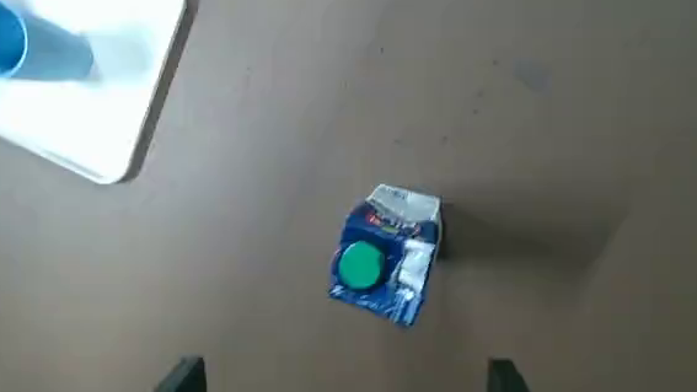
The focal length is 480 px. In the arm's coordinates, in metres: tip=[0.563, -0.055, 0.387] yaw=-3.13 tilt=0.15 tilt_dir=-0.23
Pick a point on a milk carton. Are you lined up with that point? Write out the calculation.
Milk carton: at (387, 255)
Spot straight below the gripper: (404, 251)
Offset right in the picture: about -0.013 m
Offset up in the picture: about -0.005 m
Picture right, in the arm's axes = (cos(yaw), sin(yaw)) = (cos(-3.13), sin(-3.13)) = (-1.000, -0.012)
Picture up, in the arm's axes = (-sin(yaw), cos(yaw)) = (0.012, -1.000)
Move = offset right * picture right + offset up * picture up = -0.013 * (-1.000, -0.012) + (-0.005) * (0.012, -1.000) = (0.013, 0.005) m
Goal = tip + move = (0.563, -0.055) + (0.013, 0.005) = (0.576, -0.050) m
Length of the move = sqrt(0.013^2 + 0.005^2) = 0.014 m
Lined up (within 0.02 m)? 0.014 < 0.02, so yes
